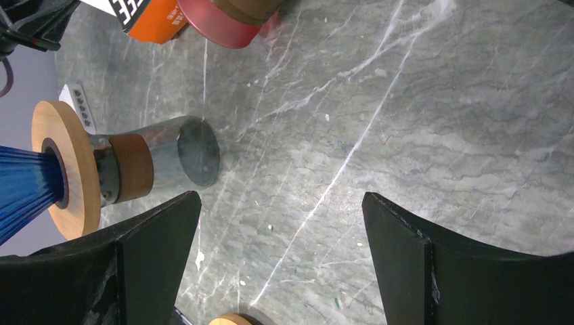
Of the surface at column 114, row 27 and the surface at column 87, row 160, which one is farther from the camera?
the surface at column 114, row 27

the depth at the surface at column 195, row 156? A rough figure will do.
0.33 meters

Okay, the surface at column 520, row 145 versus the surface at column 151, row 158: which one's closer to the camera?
the surface at column 520, row 145

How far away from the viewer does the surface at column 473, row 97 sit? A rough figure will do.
0.18 meters

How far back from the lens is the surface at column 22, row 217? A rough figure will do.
0.22 meters

